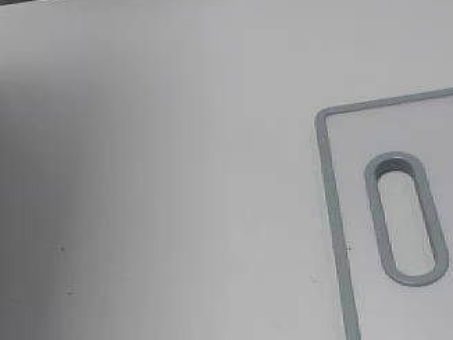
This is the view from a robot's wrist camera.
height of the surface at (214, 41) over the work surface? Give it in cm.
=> 0.0 cm
